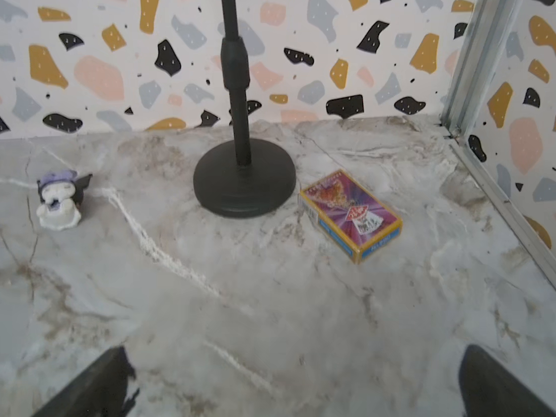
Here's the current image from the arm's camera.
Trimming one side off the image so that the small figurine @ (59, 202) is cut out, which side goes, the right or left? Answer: left
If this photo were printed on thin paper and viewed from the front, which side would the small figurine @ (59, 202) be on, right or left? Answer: left
